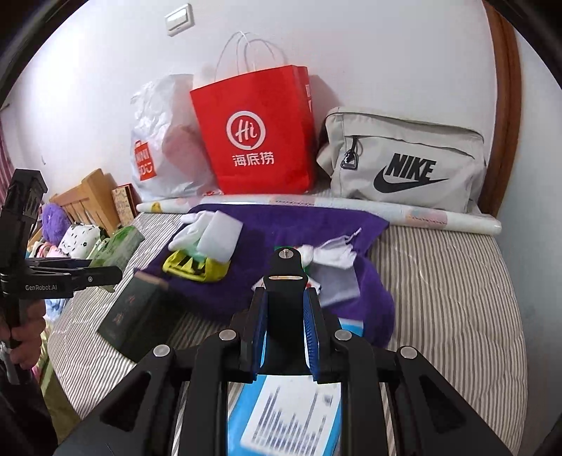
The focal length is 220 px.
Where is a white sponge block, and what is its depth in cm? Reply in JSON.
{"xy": [217, 244], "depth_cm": 29.0}
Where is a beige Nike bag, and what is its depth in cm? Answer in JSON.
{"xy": [375, 157], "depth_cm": 33.4}
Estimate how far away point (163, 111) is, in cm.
37.0
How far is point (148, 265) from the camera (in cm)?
30.6
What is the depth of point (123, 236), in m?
0.186
